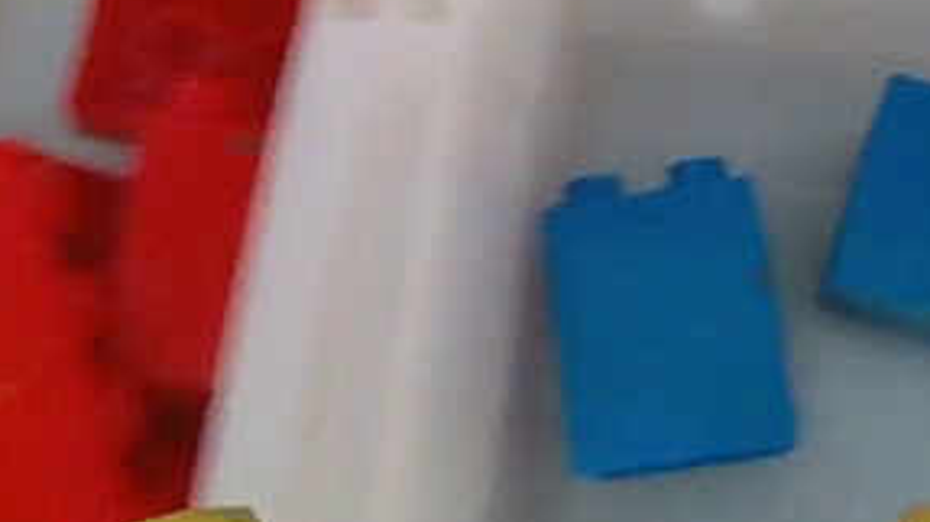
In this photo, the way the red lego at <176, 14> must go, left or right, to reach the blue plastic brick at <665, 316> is right.
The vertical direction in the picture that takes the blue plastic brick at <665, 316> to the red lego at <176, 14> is up.
